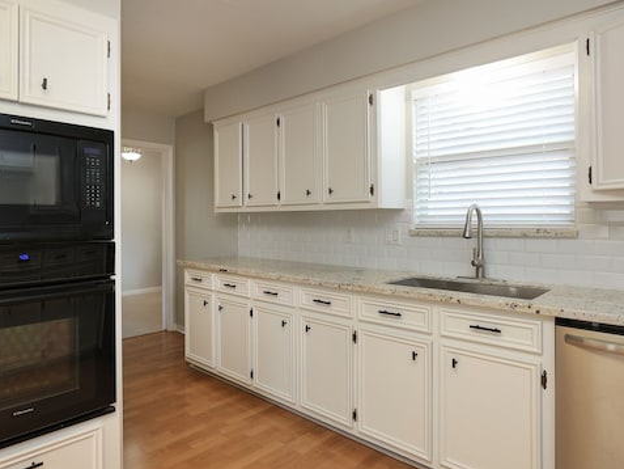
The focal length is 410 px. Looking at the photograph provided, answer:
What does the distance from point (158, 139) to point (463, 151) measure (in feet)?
12.2

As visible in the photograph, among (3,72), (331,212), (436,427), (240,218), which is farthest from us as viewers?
(240,218)

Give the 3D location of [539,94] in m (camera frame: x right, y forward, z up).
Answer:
(1.33, 2.43, 0.82)

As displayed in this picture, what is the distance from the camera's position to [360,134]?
2.84 m

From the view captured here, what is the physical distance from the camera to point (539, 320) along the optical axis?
1840mm

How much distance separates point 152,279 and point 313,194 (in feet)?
18.0

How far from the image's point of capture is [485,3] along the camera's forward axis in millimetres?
2236

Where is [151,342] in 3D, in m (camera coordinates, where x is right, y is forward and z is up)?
(-1.84, 4.62, -1.23)

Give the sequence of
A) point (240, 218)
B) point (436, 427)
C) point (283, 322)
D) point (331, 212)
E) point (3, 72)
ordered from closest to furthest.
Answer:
1. point (3, 72)
2. point (436, 427)
3. point (283, 322)
4. point (331, 212)
5. point (240, 218)

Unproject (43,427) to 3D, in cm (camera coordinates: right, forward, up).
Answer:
(-112, 168, -80)

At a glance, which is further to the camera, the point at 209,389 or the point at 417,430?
the point at 209,389

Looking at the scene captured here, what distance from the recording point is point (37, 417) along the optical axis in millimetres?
1654

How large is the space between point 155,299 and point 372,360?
17.7 ft

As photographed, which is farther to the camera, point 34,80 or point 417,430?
point 417,430

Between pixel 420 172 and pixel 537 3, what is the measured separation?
1200 mm

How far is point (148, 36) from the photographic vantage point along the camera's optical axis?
2829mm

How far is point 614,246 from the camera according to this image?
7.06ft

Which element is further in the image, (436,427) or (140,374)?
(140,374)

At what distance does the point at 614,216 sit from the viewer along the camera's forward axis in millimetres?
2146

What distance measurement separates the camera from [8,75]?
1.55 metres

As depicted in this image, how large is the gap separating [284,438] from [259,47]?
279cm

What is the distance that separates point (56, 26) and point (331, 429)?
268 centimetres

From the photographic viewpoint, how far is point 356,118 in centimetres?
286
